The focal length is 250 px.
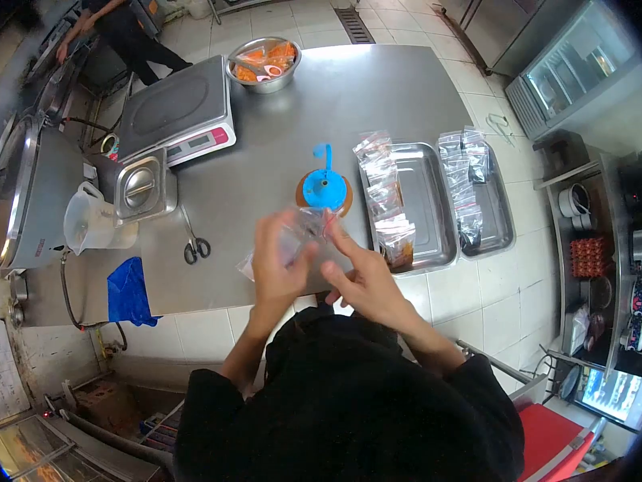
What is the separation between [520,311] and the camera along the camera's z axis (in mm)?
1325

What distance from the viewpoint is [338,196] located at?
330mm

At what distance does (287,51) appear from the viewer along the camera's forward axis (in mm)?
504

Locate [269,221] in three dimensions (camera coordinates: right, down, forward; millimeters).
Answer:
(-62, -23, 294)

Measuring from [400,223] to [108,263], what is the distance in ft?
3.02

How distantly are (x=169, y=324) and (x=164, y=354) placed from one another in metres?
0.28

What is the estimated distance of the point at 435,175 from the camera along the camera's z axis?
53.1cm

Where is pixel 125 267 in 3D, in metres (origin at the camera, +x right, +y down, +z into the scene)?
(-0.592, 0.081, 0.580)

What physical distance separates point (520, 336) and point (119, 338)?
2946 millimetres

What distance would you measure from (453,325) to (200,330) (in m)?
1.58

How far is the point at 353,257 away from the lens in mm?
279

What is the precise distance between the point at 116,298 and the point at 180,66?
1764 millimetres

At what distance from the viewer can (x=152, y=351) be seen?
1299mm

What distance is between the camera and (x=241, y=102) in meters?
0.59

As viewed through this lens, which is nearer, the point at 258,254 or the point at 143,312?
the point at 258,254

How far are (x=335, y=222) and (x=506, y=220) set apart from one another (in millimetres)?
526

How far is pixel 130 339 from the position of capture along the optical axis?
125.0 centimetres

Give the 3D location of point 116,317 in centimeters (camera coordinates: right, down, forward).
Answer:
(-65.3, 24.4, 56.4)

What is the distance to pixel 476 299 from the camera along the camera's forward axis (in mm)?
1345
